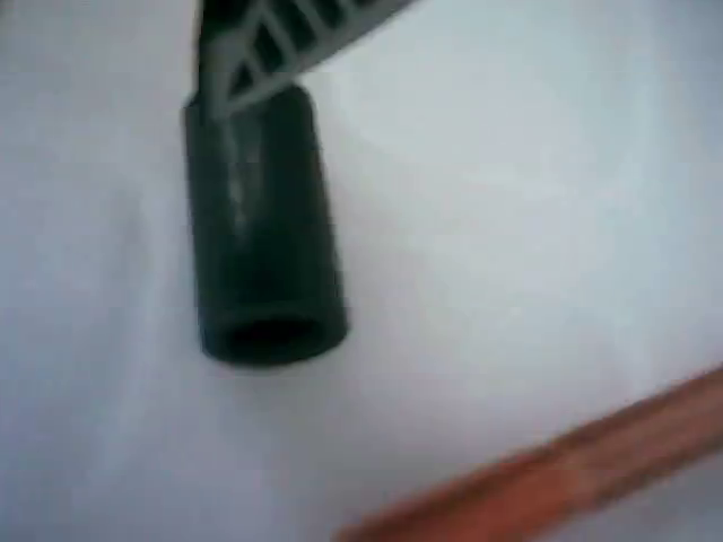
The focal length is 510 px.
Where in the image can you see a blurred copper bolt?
(564, 474)

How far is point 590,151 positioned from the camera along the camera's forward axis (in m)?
0.147

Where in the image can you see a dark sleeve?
(266, 226)

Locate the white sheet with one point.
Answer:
(541,203)
